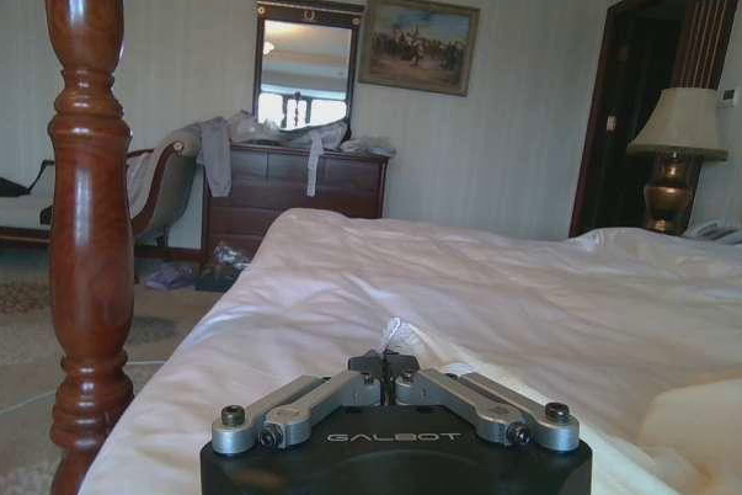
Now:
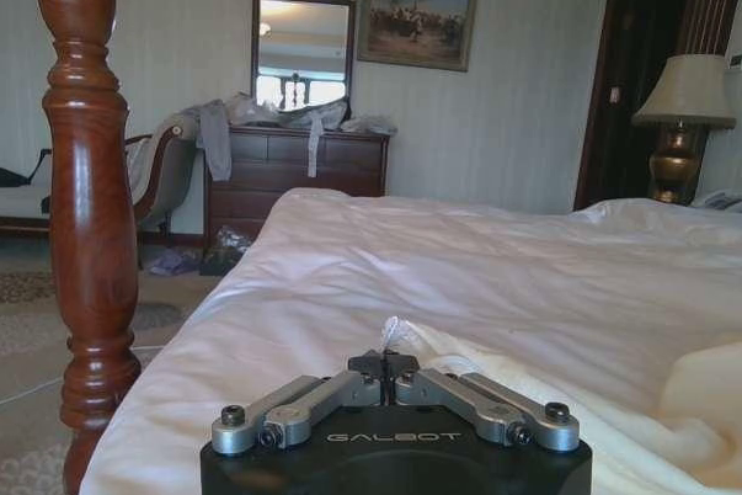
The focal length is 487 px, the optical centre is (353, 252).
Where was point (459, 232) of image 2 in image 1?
[453, 258]
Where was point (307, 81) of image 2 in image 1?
[308, 100]
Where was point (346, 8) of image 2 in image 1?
[349, 31]
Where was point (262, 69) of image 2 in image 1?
[265, 87]
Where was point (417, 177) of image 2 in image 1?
[415, 199]
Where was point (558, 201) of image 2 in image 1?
[553, 225]
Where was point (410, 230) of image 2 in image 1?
[404, 256]
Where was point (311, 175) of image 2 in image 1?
[310, 193]
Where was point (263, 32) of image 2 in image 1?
[267, 51]
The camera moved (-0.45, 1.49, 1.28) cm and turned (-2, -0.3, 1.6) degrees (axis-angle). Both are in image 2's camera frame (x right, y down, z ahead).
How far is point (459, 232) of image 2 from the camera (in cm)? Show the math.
Same point in image 1: (453, 258)
Lens distortion: small
Without the rotation = (453, 258) rotated by (2, 0.3, -1.6) degrees = (456, 238)
Shift in y = 238 − 232 = 6 px, too small to triangulate
Estimated depth ≈ 108.4 cm
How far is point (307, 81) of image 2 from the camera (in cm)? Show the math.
Same point in image 1: (308, 100)
Lens distortion: small
Without the rotation = (308, 100) rotated by (2, 0.3, -1.6) degrees = (306, 83)
Shift in y = 83 − 81 = 2 px, too small to triangulate
Estimated depth ≈ 342.0 cm
